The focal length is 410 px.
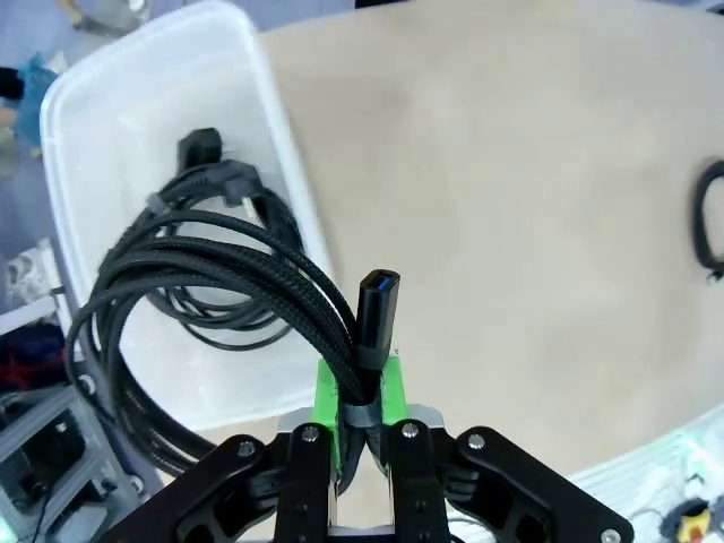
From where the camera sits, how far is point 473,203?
0.39 metres

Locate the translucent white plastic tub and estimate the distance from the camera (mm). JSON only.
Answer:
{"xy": [276, 126], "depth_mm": 275}

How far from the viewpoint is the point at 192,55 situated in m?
0.32

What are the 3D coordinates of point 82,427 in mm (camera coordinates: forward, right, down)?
(1257, -1079, 572)

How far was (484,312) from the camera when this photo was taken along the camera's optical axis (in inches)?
16.35

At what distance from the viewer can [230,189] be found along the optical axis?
1.028 feet

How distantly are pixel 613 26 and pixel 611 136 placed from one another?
5.60 inches

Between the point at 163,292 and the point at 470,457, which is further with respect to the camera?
the point at 163,292

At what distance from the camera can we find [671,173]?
384 mm

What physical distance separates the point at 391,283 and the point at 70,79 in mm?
339

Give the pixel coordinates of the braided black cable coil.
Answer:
[261,255]

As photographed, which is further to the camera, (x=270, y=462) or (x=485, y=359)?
(x=485, y=359)

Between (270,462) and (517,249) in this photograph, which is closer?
(270,462)

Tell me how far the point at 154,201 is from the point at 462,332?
1.061ft

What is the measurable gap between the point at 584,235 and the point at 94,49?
1.69 m

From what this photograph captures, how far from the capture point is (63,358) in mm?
1222

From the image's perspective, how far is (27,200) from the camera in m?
1.26

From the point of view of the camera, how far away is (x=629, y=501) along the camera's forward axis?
0.65m

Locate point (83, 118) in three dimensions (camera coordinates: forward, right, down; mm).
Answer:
(309, -267, -154)
